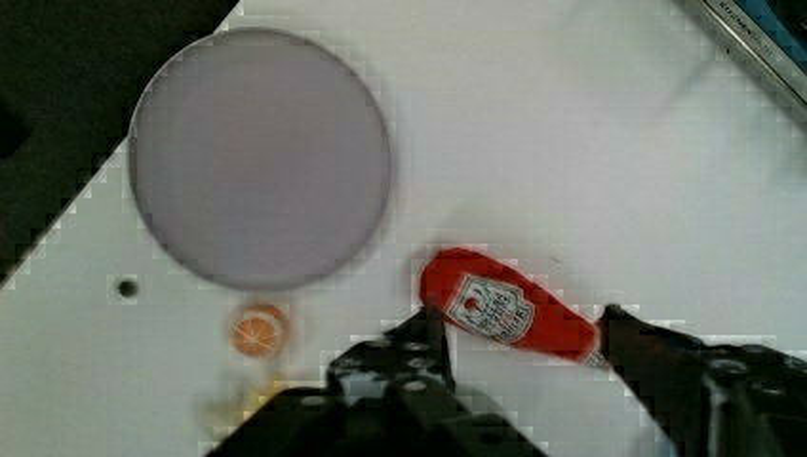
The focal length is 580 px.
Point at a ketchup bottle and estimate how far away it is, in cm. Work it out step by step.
Position in the image: (505, 309)
Edge pixels: (424, 267), (594, 352)
Apparent size = √((594 - 424)² + (352 - 267)²) = 190 px
Actual size ≈ 17.6 cm
Distance = focal length · actual size / apparent size = 580 · 17.6 / 190 = 53.7 cm
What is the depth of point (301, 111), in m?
0.530
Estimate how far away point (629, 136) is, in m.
0.575
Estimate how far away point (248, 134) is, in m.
0.522
